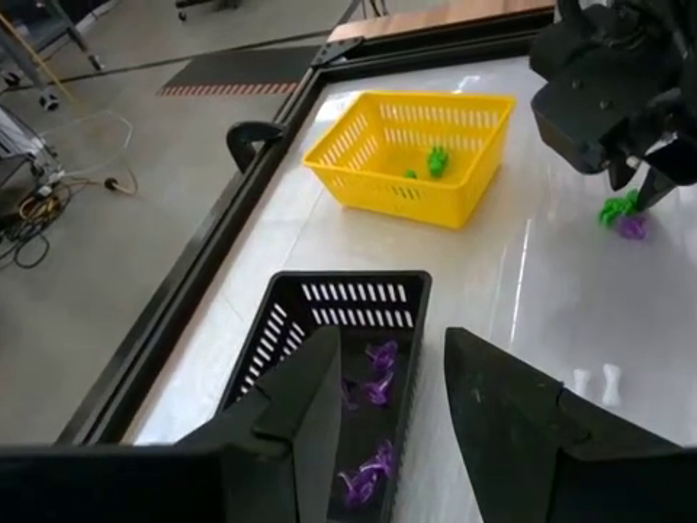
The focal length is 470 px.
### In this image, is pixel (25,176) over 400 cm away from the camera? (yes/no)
No.

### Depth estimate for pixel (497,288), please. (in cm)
32.9 cm.

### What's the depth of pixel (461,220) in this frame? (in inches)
14.4 in.

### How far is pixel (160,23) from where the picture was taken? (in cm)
429.9 cm.

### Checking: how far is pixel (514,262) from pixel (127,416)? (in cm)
31.1 cm.

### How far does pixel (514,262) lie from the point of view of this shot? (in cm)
34.0 cm.

